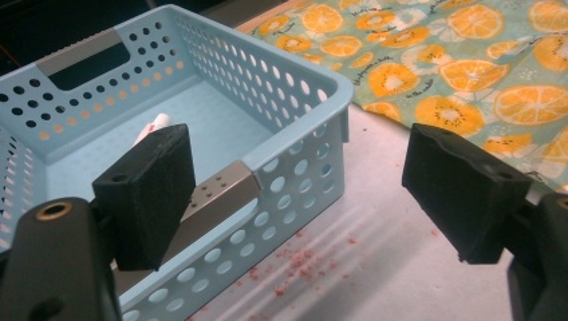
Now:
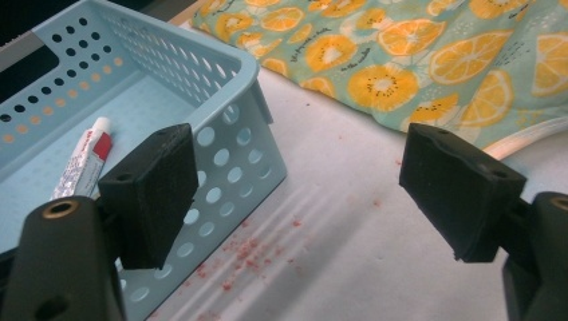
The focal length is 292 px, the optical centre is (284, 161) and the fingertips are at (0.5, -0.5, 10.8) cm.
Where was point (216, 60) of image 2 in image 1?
[303, 77]
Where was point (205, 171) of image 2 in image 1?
[285, 178]
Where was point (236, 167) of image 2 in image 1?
[308, 179]
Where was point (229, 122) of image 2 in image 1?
[316, 136]
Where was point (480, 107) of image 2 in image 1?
[564, 146]
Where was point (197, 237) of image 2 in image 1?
[260, 239]
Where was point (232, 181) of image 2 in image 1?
[301, 191]
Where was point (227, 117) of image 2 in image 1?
[315, 131]
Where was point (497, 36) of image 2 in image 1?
[565, 94]
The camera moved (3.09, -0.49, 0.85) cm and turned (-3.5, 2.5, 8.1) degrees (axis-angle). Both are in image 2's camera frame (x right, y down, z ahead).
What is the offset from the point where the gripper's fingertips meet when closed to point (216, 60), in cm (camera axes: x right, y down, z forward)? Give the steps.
Same point in image 1: (303, 77)
Lens distortion: small
Corrected for the turn = (303, 77) rotated by (3.5, -2.5, -8.1) degrees = (277, 56)
Disparity in x = 277 − 216 = 61 px
Pixels from centre = 277 − 284 = -7 px
Depth = (focal length × move right − pixels from centre × move ahead) / disparity = (292 × 3.09 − (-7) × 0.85) / 61 = (902.28 − (-5.95)) / 61 = 908.23 / 61 = 14.9 cm
Right of the camera = (x − centre x) × depth / focal length = (216 − 284) × 14.9 / 292 = -3.5 cm
Down from the camera = (y − centre y) × depth / focal length = (60 − 161) × 14.9 / 292 = -5.2 cm
Offset = (right, down, depth) − fingertips = (-3.5, -5.2, 14.9) − (0.5, -0.5, 10.8) = (-4.0, -4.7, 4.1) cm
If I closed now, would that point be between the fingertips? no
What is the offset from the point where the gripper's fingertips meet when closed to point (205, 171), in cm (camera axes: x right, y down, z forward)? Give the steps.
Same point in image 1: (285, 178)
Lens distortion: small
Corrected for the turn = (285, 178) rotated by (3.5, -2.5, -8.1) degrees = (273, 161)
Disparity in x = 273 − 205 = 68 px
Pixels from centre = 273 − 284 = -11 px
Depth = (focal length × move right − pixels from centre × move ahead) / disparity = (292 × 3.09 − (-11) × 0.85) / 68 = (902.28 − (-9.35)) / 68 = 911.63 / 68 = 13.4 cm
Right of the camera = (x − centre x) × depth / focal length = (205 − 284) × 13.4 / 292 = -3.6 cm
Down from the camera = (y − centre y) × depth / focal length = (171 − 161) × 13.4 / 292 = 0.5 cm
Offset = (right, down, depth) − fingertips = (-3.6, 0.5, 13.4) − (0.5, -0.5, 10.8) = (-4.1, 1.0, 2.6) cm
If I closed now, would that point be between the fingertips? no
